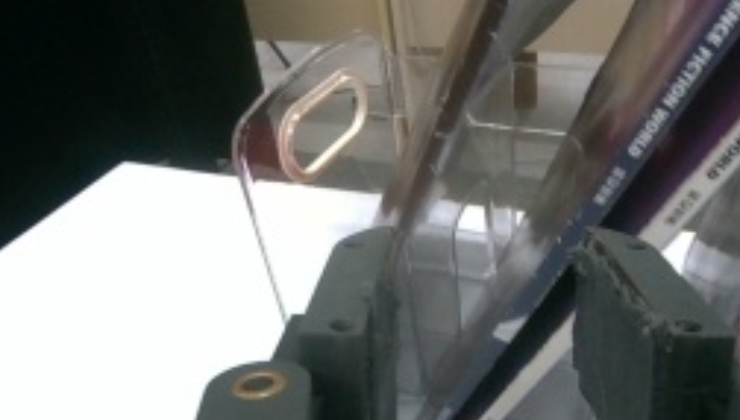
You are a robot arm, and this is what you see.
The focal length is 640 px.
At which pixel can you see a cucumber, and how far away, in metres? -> I don't see a cucumber.
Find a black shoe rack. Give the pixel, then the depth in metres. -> I don't see the black shoe rack anywhere in the frame.
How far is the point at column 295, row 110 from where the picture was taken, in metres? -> approx. 0.318 m
